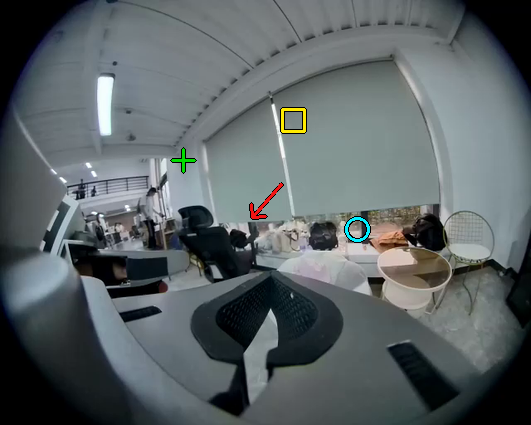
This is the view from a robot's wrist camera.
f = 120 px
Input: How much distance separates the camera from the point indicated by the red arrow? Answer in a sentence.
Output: That's 1.94 meters.
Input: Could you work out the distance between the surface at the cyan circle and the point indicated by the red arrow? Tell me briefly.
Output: 1.52 meters
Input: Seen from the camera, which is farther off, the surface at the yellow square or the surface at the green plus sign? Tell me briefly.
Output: Probably the surface at the green plus sign.
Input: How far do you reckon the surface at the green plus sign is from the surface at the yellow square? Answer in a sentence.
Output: That's roughly 2.65 meters.
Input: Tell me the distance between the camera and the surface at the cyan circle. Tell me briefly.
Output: About 1.48 meters from the camera.
